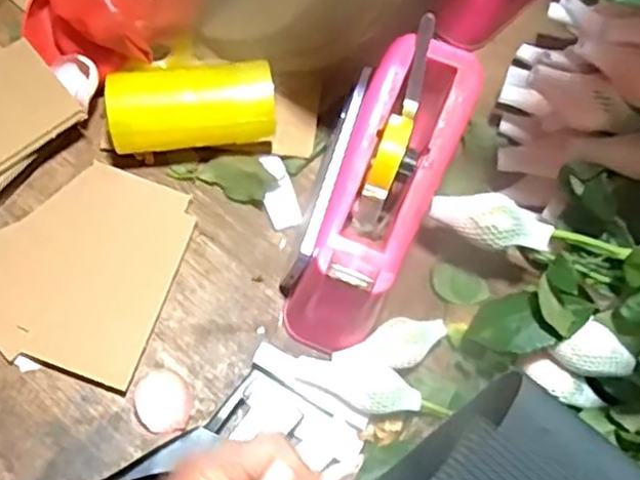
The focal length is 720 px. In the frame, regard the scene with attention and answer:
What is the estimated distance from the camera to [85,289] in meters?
0.49

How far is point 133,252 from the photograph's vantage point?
0.51 metres

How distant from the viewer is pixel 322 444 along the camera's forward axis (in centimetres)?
48.1

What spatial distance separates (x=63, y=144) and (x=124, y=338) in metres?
0.17

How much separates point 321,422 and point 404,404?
0.06 meters

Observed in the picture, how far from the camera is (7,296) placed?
0.49 metres

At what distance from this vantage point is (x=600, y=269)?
0.50 m

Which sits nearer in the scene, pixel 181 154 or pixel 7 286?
pixel 7 286

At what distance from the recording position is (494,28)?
23.73 inches

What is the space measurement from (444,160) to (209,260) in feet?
0.59

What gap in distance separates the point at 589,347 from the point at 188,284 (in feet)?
0.89

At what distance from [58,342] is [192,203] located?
0.464ft

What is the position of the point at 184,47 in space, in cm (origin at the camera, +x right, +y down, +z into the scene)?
(-10.9, -15.3, 56.7)

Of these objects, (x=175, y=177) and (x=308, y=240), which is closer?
(x=308, y=240)

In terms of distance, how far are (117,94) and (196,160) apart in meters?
0.09

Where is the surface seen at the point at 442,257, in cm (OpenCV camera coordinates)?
(9.0, 1.4, 55.1)

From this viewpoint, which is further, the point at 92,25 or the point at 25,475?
the point at 92,25

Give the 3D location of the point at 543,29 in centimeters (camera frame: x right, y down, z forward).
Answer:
(18.3, -17.5, 63.6)

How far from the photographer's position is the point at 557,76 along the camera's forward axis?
0.49m

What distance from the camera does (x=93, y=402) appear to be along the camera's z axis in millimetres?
476

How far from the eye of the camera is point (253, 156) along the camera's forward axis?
1.807ft
